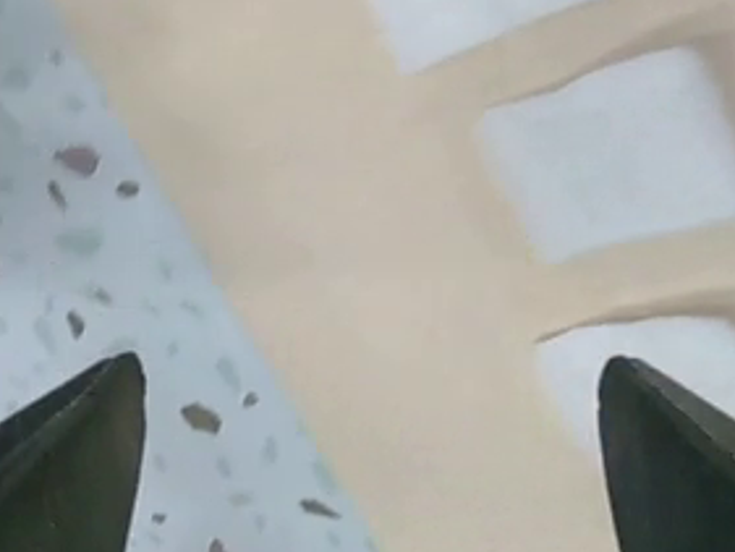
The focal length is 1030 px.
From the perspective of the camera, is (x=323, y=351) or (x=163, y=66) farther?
(x=323, y=351)

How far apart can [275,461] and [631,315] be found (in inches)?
6.68

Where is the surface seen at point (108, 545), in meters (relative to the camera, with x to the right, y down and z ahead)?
(-0.033, 0.034, 0.131)

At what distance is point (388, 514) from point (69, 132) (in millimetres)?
184

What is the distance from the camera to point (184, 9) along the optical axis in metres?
0.318

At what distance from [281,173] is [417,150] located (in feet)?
0.169

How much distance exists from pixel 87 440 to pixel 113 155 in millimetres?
258

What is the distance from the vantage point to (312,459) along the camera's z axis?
0.397 meters

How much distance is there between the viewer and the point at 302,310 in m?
0.359

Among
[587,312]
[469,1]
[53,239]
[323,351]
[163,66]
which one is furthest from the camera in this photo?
[53,239]

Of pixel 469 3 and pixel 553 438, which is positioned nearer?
pixel 469 3

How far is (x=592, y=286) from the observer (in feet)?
0.984

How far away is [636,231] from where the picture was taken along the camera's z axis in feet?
0.932

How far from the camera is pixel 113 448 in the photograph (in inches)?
5.25

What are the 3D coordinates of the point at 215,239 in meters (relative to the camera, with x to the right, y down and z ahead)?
(-0.053, -0.013, 0.361)

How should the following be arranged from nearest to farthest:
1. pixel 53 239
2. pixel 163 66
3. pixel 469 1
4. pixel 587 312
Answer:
pixel 469 1 → pixel 587 312 → pixel 163 66 → pixel 53 239

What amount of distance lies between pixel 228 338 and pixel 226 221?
0.052 m

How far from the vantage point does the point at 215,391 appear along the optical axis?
404 millimetres

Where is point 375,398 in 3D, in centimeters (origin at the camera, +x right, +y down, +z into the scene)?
(0.3, 4.3, 36.4)

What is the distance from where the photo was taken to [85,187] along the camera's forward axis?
38.0 cm

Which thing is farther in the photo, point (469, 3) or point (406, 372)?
point (406, 372)

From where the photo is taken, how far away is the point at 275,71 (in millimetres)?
314

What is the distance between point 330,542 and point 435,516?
0.059 m
